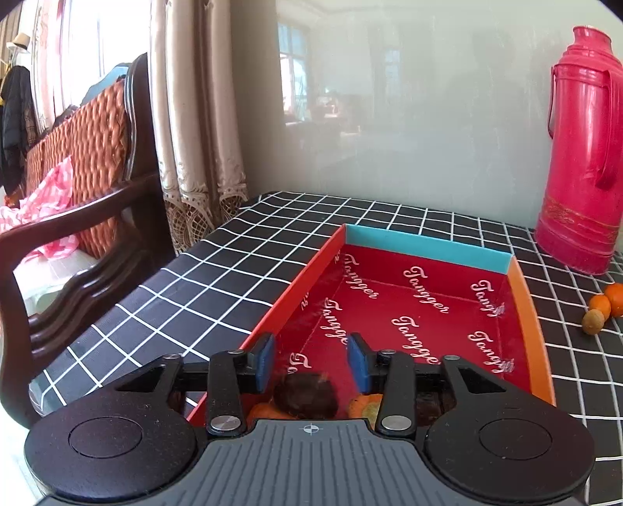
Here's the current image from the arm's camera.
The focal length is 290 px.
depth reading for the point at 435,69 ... 359 millimetres
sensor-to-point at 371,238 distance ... 263 millimetres
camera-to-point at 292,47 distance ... 434 millimetres
